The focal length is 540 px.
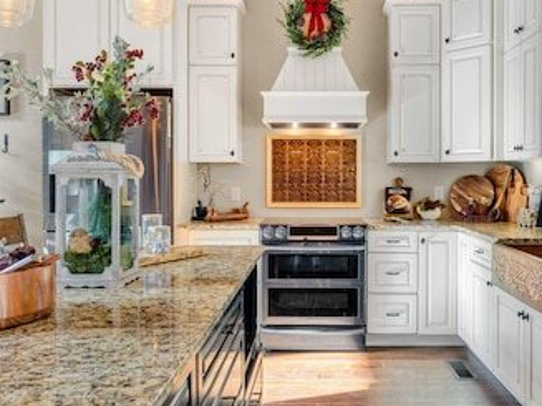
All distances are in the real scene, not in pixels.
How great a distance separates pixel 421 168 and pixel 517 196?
2.70ft

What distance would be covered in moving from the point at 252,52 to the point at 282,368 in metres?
2.62

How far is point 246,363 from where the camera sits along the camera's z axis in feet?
7.44

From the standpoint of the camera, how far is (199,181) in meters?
4.65

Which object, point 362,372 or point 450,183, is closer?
point 362,372

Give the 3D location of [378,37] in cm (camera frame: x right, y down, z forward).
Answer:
(93, -142, 457)

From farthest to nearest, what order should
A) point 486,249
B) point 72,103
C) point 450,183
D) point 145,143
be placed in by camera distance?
point 450,183 → point 145,143 → point 486,249 → point 72,103

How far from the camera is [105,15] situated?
13.2 ft

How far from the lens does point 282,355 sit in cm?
390

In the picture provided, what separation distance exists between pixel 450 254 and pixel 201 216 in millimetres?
1978

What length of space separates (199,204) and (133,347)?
3569mm

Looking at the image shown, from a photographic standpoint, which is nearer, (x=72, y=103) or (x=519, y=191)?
(x=72, y=103)

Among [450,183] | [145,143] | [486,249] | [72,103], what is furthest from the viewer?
[450,183]

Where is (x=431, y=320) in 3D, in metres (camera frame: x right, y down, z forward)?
(1.17, 0.85, 3.89)

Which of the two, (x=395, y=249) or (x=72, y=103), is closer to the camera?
(x=72, y=103)

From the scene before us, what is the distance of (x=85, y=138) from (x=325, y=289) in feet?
8.30

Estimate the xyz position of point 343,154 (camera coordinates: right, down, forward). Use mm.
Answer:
(632, -413, 4605)

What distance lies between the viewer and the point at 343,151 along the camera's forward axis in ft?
15.1

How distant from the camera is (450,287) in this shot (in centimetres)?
386

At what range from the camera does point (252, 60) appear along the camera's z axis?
15.3 feet

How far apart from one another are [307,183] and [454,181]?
1251 millimetres

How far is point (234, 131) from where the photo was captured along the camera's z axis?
4.19 m

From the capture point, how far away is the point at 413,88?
13.6ft
